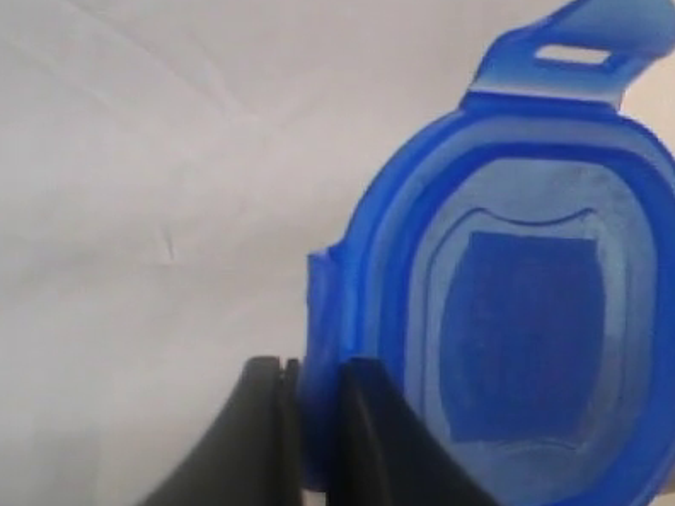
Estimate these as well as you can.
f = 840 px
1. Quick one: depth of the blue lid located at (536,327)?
0.169 meters
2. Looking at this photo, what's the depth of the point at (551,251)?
0.167 meters
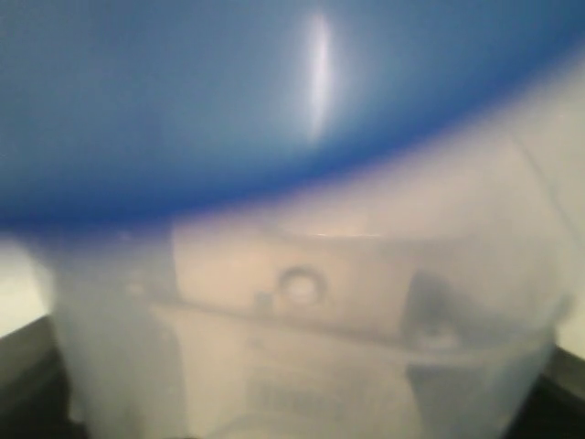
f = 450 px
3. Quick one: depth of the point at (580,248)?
0.233 meters
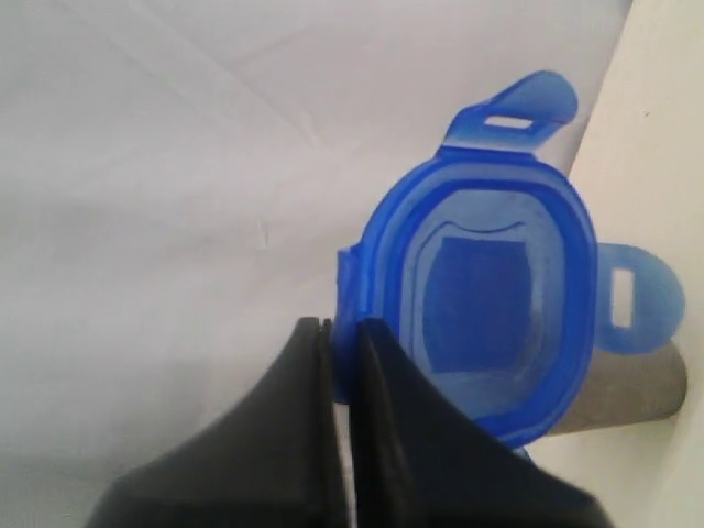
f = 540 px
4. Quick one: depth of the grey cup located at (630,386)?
0.340 meters
